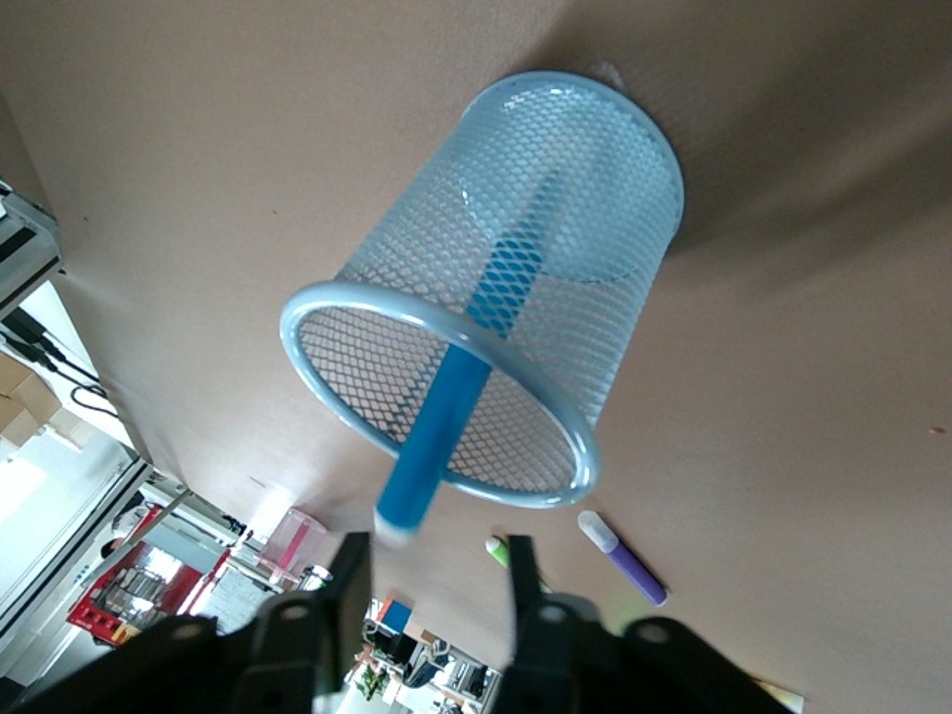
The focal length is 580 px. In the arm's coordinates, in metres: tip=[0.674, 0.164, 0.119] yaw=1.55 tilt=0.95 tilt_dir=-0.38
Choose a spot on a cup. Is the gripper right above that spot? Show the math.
Cup: at (595, 223)
Spot straight below the gripper: (492, 469)
Gap right in the picture ≈ 0.007 m
Gap up in the picture ≈ 0.073 m
Picture right, in the arm's axes = (cos(yaw), sin(yaw)) = (cos(1.55), sin(1.55)) = (0.021, 1.000)
Picture up, in the arm's axes = (-sin(yaw), cos(yaw)) = (-1.000, 0.021)
Move = gap right × picture right + gap up × picture up = 0.007 × (0.021, 1.000) + 0.073 × (-1.000, 0.021) = (-0.073, 0.009) m
Target = tip + move = (0.674, 0.164) + (-0.073, 0.009) = (0.601, 0.173) m
Distance to move = √((-0.073)² + 0.009²) = 0.074 m
Lined up (within 0.02 m)? 0.074 ≥ 0.02, so no
